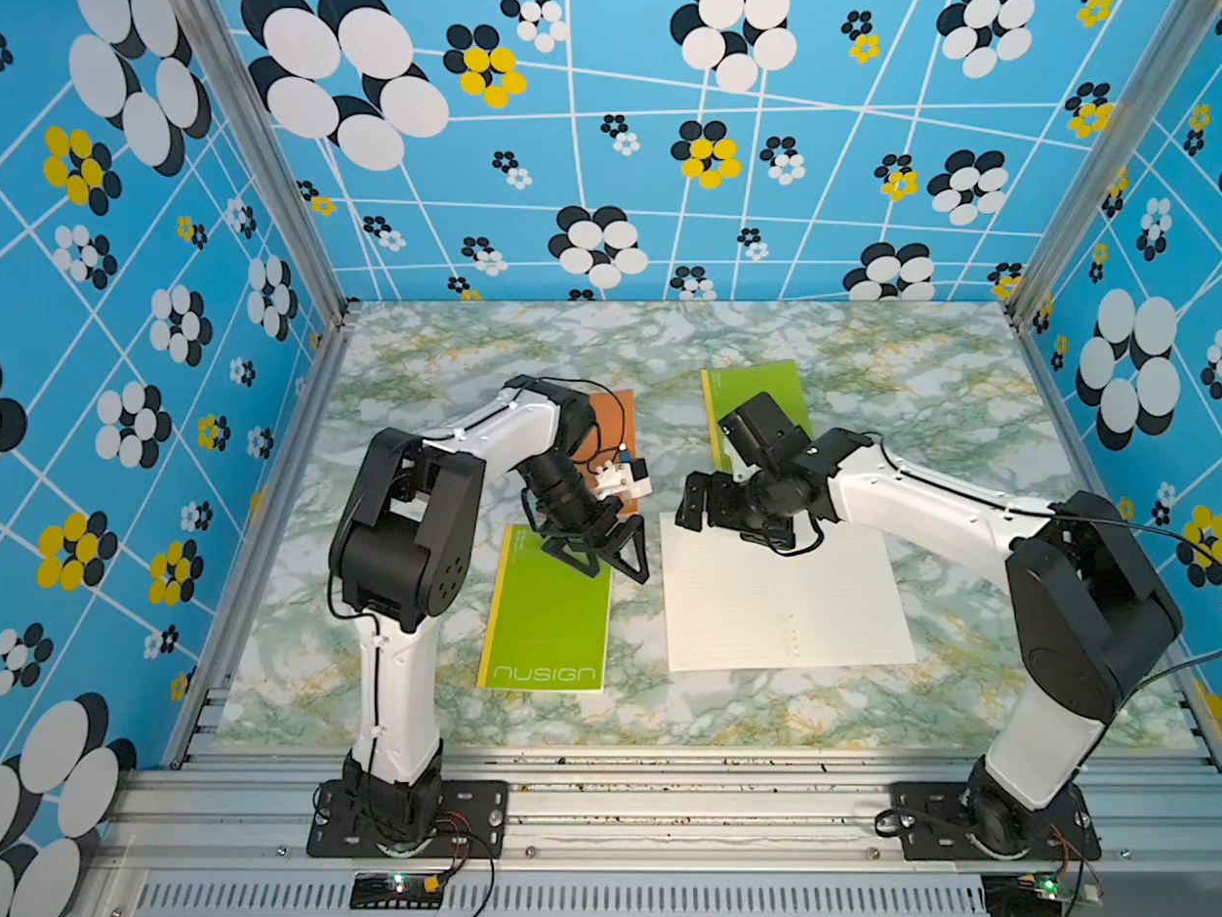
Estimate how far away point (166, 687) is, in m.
0.859
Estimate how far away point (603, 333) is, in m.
1.198
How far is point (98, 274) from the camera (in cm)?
73.5
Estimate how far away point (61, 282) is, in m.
0.694
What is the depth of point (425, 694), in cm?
63.9
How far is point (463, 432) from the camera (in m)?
0.597
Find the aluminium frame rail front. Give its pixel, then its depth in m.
(314, 841), 0.738 m
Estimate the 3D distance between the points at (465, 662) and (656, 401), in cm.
45.6
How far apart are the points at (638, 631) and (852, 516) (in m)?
0.361
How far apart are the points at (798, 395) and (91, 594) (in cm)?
90.2
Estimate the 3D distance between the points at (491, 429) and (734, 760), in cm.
49.2
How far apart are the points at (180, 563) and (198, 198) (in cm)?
45.6
